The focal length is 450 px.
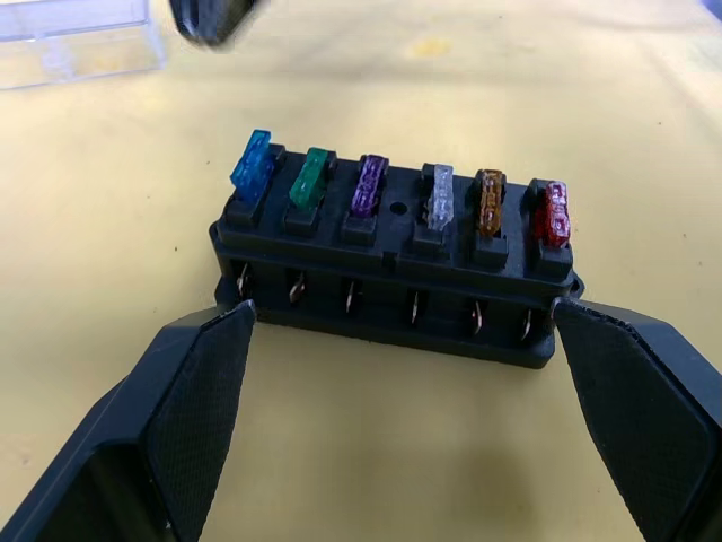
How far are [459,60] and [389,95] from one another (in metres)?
0.050

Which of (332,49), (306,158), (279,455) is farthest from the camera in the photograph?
(332,49)

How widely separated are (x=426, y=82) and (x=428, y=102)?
1.6 centimetres

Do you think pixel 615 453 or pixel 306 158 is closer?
pixel 615 453

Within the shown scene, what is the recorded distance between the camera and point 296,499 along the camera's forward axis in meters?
0.098

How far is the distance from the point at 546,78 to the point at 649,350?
0.605ft

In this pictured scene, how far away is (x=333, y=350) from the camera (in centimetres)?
12.5

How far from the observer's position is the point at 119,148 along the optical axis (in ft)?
0.572

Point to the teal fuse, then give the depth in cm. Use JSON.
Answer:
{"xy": [252, 167], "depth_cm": 11.7}

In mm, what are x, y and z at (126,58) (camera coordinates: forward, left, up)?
(214, 112, 101)

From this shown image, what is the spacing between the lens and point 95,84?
20.1 centimetres

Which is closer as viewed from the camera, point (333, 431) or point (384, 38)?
point (333, 431)

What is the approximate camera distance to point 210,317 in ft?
0.282

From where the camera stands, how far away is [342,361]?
12.3 centimetres

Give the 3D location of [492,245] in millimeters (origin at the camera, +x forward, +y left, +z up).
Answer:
(108, -32, 6)

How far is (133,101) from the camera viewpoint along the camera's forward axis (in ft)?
0.637

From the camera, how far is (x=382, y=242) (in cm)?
11.2

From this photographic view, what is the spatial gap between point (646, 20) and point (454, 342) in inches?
10.11
